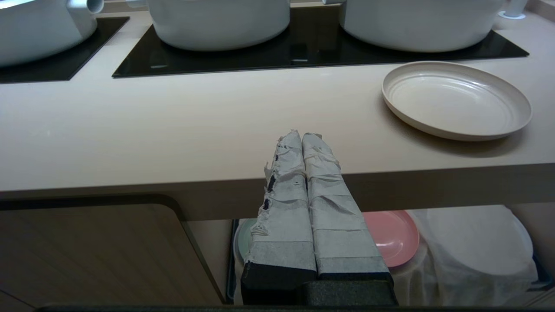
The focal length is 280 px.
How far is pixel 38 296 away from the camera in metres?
0.527
